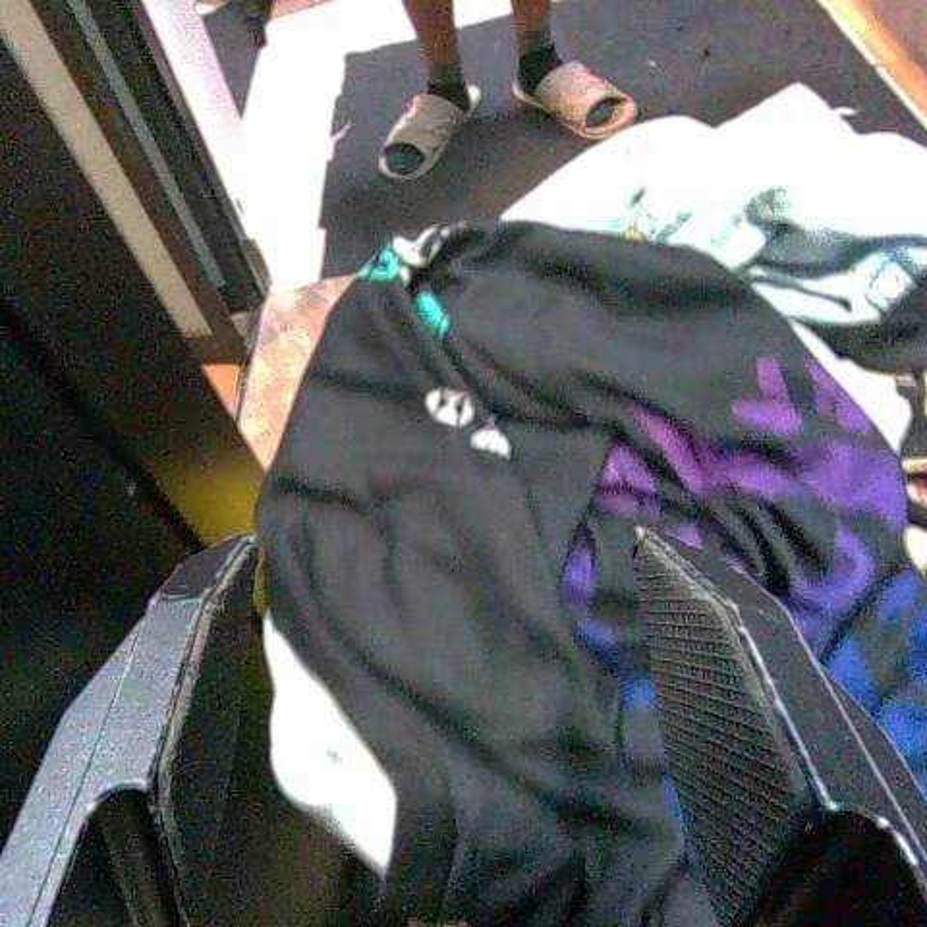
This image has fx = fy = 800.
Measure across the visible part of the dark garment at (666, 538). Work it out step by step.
True size ≈ 18.0 cm
Opposite edges: (320, 675), (890, 450)
Size in the image = √((890 − 320)² + (675 − 450)²) = 613 px
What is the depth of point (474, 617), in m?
0.236
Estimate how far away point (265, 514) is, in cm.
29.6
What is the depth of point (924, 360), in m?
0.258
